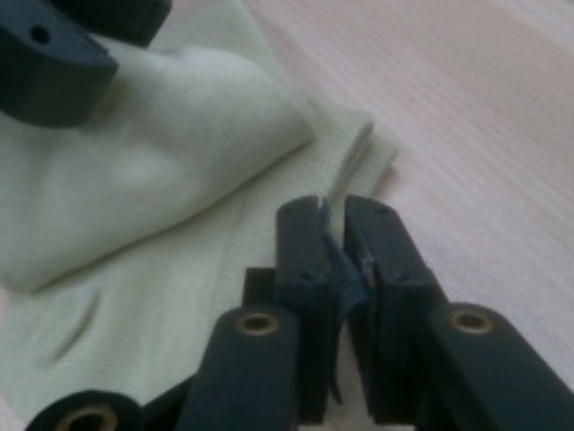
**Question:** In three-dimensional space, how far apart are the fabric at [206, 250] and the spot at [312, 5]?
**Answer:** Around 3.6 inches

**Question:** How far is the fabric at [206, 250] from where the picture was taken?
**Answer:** Around 4.4 inches

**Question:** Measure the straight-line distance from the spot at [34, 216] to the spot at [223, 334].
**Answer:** Around 3.1 inches

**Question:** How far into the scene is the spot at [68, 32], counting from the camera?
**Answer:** Around 2.7 inches

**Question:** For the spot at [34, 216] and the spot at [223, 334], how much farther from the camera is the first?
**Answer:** Around 2.3 inches

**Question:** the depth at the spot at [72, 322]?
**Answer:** Around 4.2 inches

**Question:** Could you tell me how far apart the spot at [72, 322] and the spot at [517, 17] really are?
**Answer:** Around 5.5 inches

